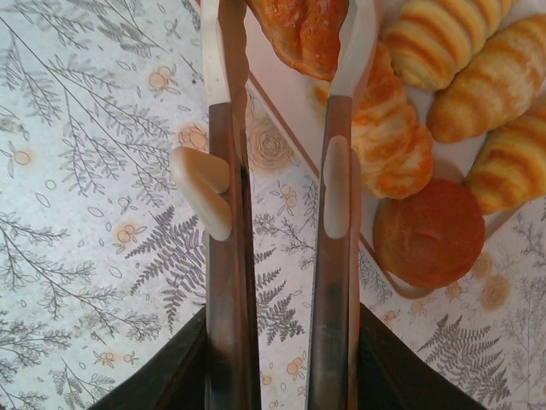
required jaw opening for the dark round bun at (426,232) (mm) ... 90
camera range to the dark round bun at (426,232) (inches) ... 10
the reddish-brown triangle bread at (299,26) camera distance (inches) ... 5
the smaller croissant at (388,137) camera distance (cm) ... 22
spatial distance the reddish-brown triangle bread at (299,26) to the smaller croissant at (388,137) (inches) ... 5
